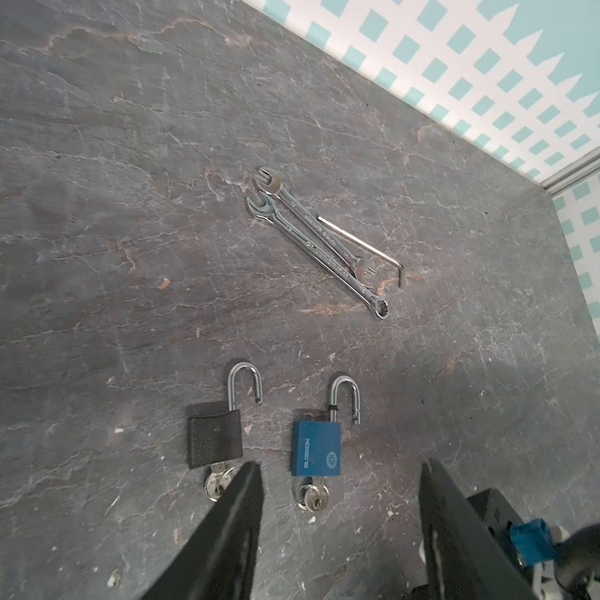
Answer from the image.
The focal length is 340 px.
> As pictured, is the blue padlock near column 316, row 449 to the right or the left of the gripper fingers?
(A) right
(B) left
(B)
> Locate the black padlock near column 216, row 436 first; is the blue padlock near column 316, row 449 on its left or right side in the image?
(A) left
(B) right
(B)
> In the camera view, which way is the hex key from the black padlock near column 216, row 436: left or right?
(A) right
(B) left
(A)
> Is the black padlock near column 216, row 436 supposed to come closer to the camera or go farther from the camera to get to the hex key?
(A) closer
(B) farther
(B)
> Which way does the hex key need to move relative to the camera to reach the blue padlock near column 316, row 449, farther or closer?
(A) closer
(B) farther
(A)
